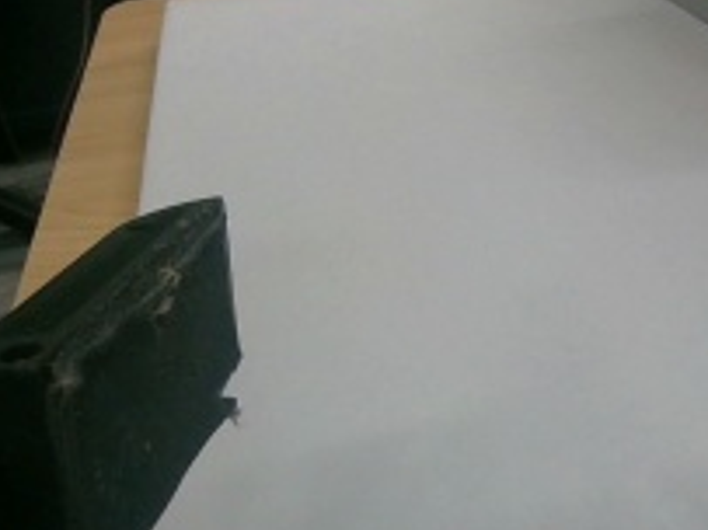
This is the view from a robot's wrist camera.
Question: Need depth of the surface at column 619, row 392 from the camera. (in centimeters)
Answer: ~16.8 centimeters.

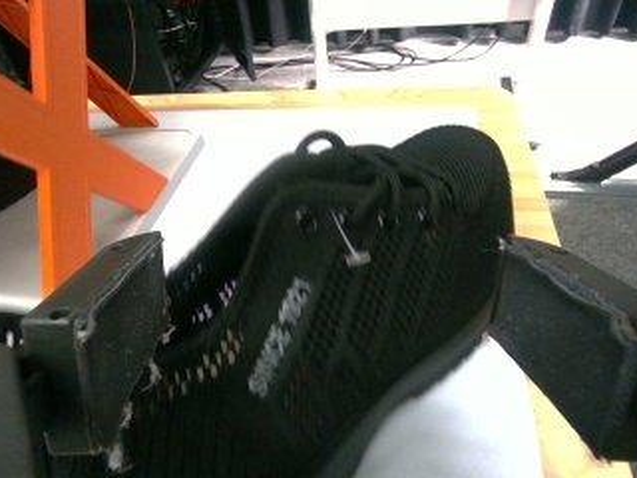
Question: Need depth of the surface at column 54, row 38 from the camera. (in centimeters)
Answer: ~20.0 centimeters.

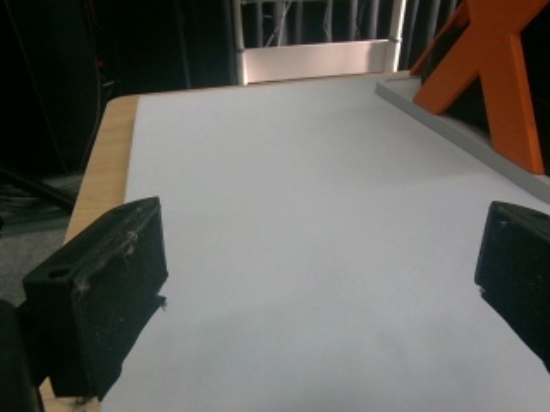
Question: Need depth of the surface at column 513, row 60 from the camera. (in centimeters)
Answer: ~23.2 centimeters.

